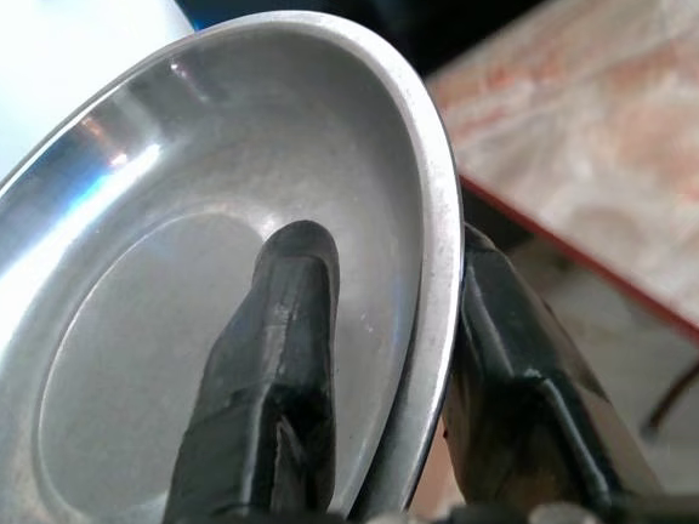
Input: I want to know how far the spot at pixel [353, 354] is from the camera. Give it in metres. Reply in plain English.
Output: The estimated depth of the spot at pixel [353, 354] from the camera is 0.11 m.
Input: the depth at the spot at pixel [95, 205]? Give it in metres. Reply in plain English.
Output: Relative to the camera, the spot at pixel [95, 205] sits at a depth of 0.19 m.
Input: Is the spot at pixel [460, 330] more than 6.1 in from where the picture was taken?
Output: no
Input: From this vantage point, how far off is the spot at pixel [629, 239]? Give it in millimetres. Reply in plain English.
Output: Relative to the camera, the spot at pixel [629, 239] sits at a depth of 266 mm.
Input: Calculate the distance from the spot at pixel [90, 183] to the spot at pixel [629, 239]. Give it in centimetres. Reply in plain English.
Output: The Euclidean distance from the spot at pixel [90, 183] to the spot at pixel [629, 239] measures 27 cm.
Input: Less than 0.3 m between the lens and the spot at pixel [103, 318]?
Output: yes
